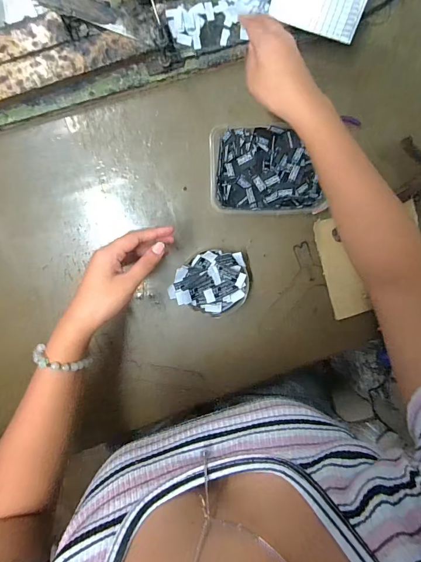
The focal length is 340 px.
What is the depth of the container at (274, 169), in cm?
48.5
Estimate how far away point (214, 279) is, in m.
0.474
